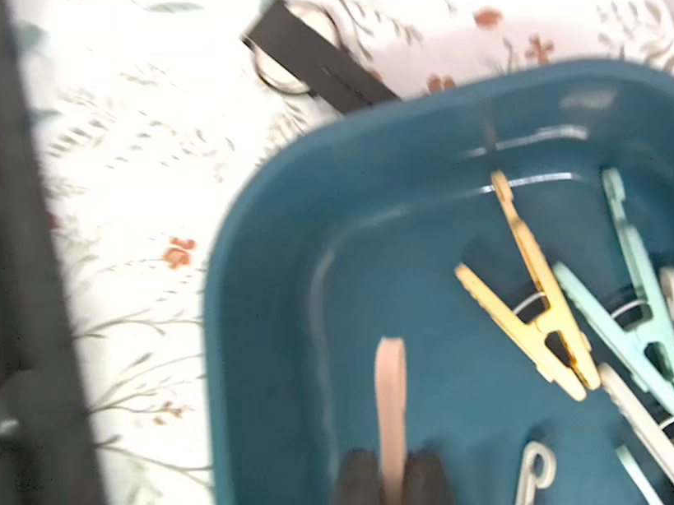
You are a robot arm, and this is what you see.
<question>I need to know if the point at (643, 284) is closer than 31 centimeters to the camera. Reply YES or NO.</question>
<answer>YES</answer>
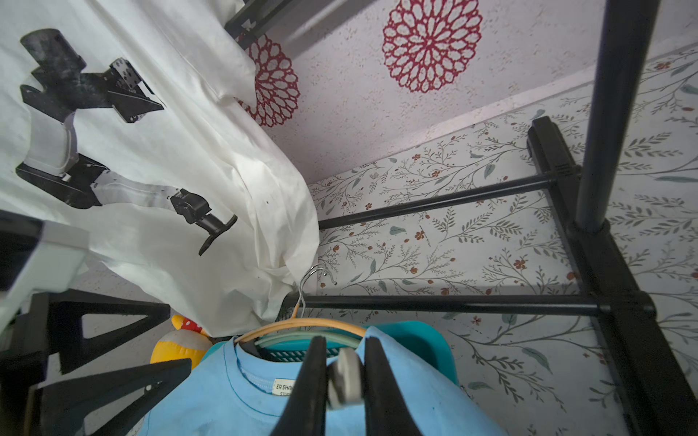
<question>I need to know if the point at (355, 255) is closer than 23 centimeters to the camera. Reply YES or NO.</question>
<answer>NO</answer>
